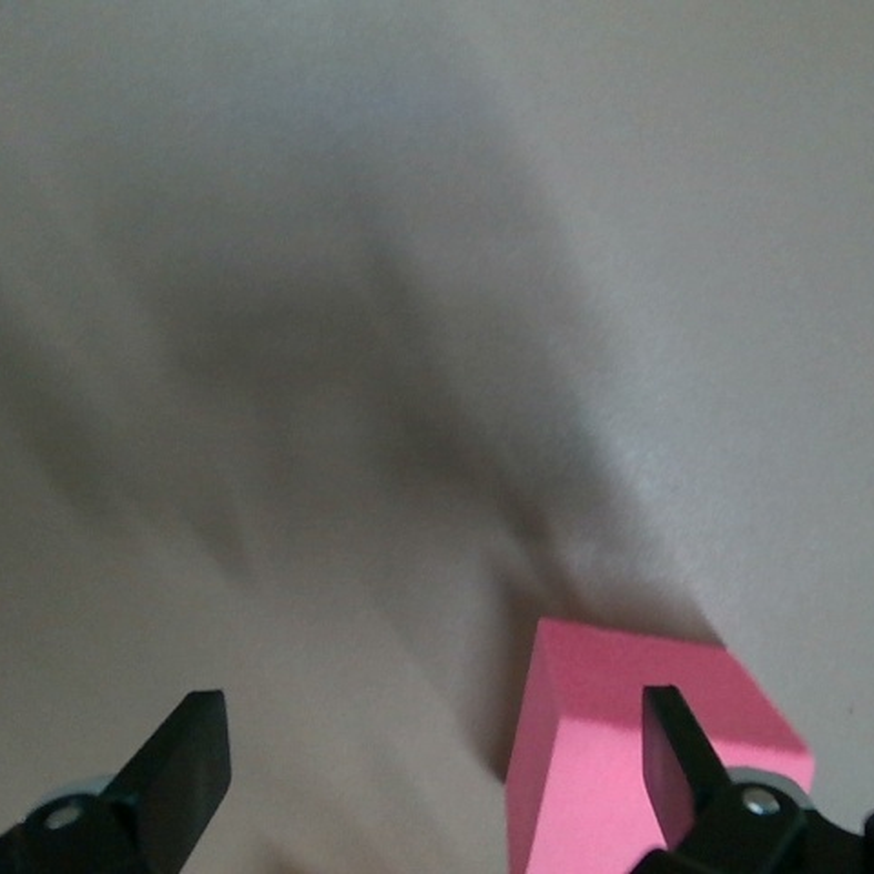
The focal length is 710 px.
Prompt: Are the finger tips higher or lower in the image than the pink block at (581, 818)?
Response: Higher.

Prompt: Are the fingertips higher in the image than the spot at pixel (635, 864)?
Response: Yes.

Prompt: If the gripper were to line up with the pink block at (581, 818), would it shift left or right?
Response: Right.

